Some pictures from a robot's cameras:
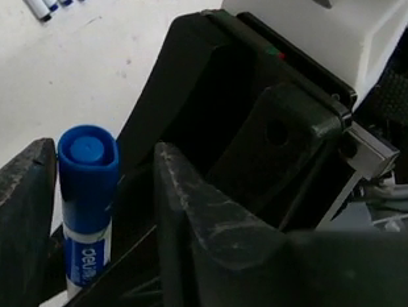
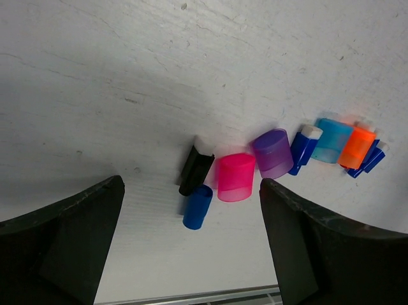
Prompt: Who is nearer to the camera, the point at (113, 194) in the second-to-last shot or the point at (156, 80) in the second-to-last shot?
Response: the point at (113, 194) in the second-to-last shot

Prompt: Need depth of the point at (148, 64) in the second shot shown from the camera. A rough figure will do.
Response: 126 millimeters

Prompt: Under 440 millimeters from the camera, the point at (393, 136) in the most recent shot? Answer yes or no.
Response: yes

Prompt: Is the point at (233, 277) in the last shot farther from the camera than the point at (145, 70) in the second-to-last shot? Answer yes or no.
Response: no

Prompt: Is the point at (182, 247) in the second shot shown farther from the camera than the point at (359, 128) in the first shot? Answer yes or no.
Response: yes

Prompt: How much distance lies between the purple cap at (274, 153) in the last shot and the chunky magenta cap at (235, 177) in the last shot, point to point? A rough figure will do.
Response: 31 millimeters

